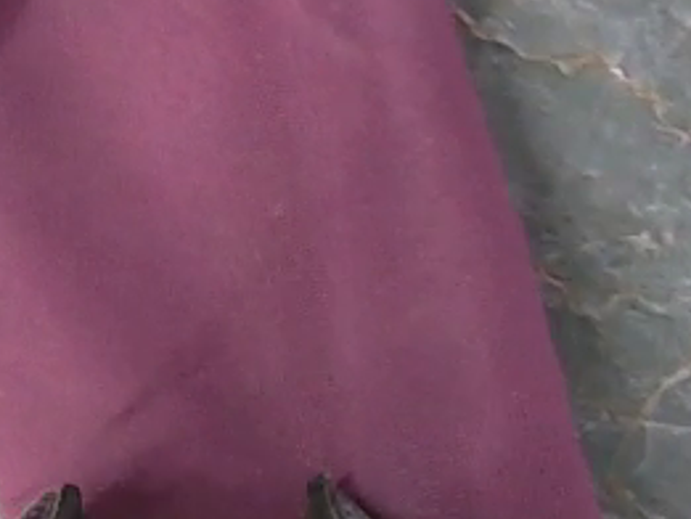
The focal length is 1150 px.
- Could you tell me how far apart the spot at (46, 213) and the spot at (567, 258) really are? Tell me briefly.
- Taking depth into account, the spot at (46, 213) and the spot at (567, 258) are 0.071 m apart.
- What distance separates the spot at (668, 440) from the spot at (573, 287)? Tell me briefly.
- The estimated distance from the spot at (573, 287) to the spot at (668, 440) is 0.023 m.
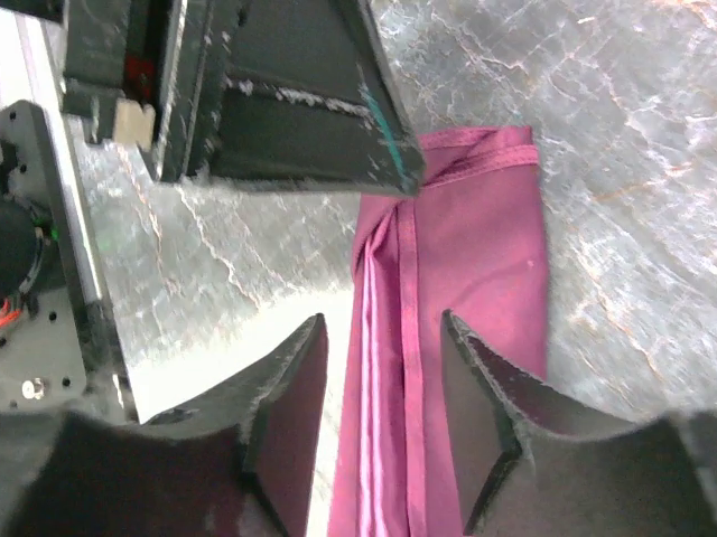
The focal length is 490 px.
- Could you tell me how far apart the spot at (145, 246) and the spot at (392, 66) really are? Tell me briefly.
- Taking depth into account, the spot at (145, 246) and the spot at (392, 66) are 0.174 m apart.
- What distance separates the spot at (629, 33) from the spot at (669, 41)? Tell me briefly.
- The estimated distance from the spot at (669, 41) to the spot at (629, 33) is 0.018 m.
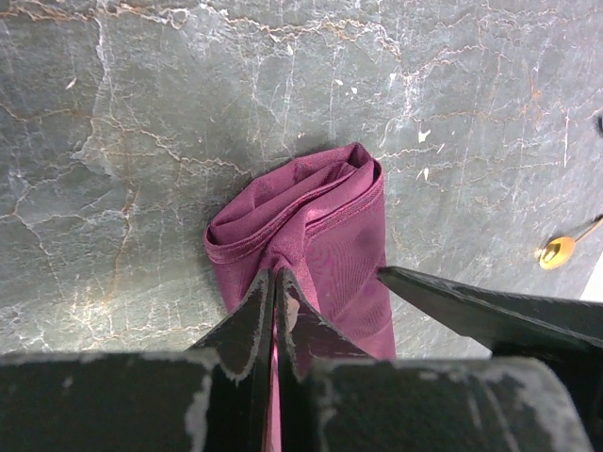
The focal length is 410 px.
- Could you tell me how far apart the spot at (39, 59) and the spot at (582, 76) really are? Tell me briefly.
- Taking depth into account, the spot at (39, 59) and the spot at (582, 76) are 0.402 m apart.
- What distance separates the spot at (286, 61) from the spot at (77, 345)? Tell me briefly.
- The estimated distance from the spot at (77, 345) to the spot at (286, 61) is 0.128 m.
